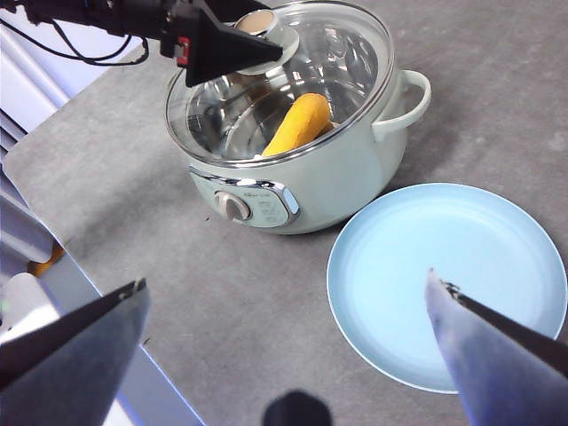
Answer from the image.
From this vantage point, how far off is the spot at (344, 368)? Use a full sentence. The distance from the camera to the spot at (344, 368) comes out to 35.9 centimetres.
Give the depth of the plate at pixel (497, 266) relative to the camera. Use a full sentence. The scene depth at the plate at pixel (497, 266) is 36.6 centimetres.
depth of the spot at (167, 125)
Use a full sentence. The spot at (167, 125) sits 41.5 centimetres from the camera.
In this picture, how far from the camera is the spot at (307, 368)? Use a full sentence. The spot at (307, 368) is at a depth of 36.9 centimetres.
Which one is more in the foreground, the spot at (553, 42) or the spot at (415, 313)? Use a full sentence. Between the spot at (553, 42) and the spot at (415, 313), the one more in the foreground is the spot at (415, 313).
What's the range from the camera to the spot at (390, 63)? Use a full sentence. The spot at (390, 63) has a depth from the camera of 36.1 centimetres.
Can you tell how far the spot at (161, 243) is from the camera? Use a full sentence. The range from the camera to the spot at (161, 243) is 50.7 centimetres.
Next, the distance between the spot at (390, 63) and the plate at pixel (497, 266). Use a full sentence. As the crow flies, the spot at (390, 63) to the plate at pixel (497, 266) is 20.8 centimetres.
